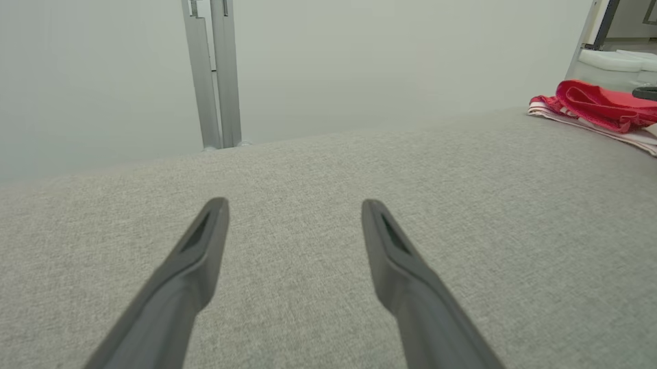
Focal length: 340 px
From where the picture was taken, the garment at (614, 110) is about 40 centimetres away.
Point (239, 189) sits 25 centimetres from the camera.
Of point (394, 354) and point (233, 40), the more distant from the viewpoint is point (233, 40).
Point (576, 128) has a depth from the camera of 43 centimetres.
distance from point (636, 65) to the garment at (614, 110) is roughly 243 centimetres
